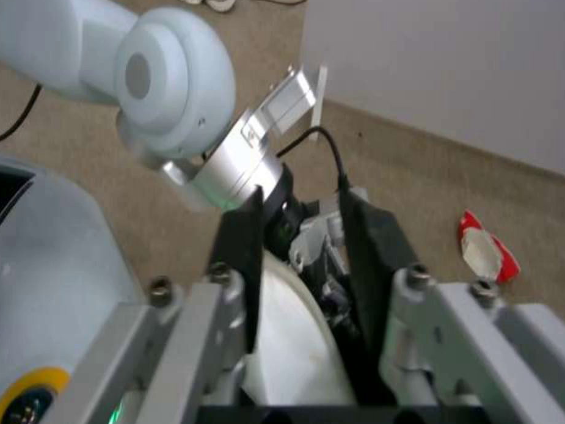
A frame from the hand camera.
Between the surface at (69, 16) and the surface at (213, 11), the one more in the foreground is the surface at (69, 16).
Between the surface at (276, 45) and the surface at (159, 150), the one more in the foreground is the surface at (159, 150).
Between the surface at (250, 135) and the surface at (15, 325), the one more in the foreground is the surface at (250, 135).
The estimated depth of the surface at (223, 98) from the camera is 0.261 m.
The actual distance between the surface at (15, 325) and the surface at (250, 135) is close to 0.348 m.
In the real scene, the surface at (223, 98) and the surface at (213, 11) are separated by 1.070 m, point to point.
The straight-line distance between the surface at (276, 45) and the surface at (69, 16) is 0.953 m.
